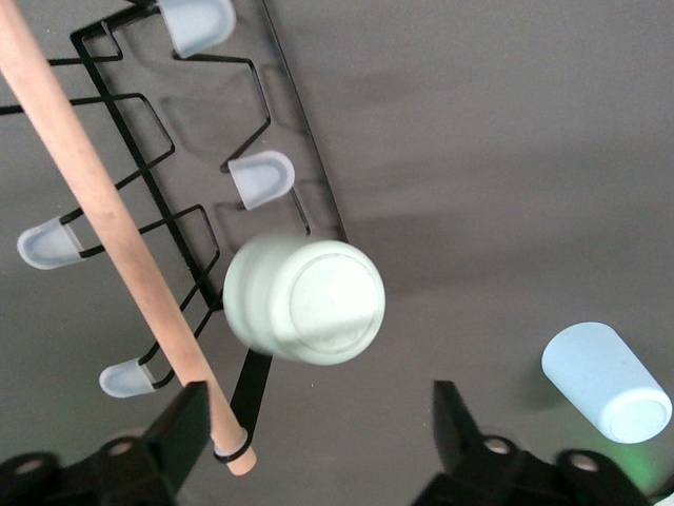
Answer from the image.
further back: the rod located at [117, 231] or the spot at pixel [249, 304]: The spot at pixel [249, 304]
light blue cup pixel: [607, 382]
the spot at pixel [285, 162] distance from lens: 170 mm
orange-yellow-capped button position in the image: Not in this picture
